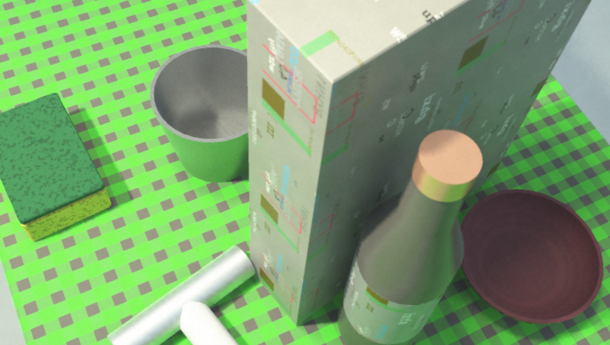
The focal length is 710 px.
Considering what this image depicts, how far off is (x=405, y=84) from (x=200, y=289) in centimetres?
25.0

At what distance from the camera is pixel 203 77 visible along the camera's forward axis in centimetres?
57.2

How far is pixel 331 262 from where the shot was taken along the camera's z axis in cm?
46.0

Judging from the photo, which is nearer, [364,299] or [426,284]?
[426,284]

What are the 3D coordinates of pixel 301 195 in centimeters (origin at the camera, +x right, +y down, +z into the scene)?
(-0.2, 1.2, 36.8)

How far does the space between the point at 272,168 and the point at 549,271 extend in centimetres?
28.1

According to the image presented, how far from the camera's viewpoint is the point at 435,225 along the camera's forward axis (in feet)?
1.18

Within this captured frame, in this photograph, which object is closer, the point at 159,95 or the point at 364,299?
the point at 364,299

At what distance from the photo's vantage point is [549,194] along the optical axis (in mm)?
595

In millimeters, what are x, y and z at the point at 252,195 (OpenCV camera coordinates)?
(-32, 14, 436)

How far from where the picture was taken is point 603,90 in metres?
1.79

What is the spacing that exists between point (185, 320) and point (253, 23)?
26.2 centimetres

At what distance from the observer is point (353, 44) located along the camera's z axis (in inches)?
11.24

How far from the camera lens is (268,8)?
0.29 m

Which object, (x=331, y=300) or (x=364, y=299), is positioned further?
(x=331, y=300)

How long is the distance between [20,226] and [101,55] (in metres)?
0.18

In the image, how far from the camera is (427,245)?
37.3cm
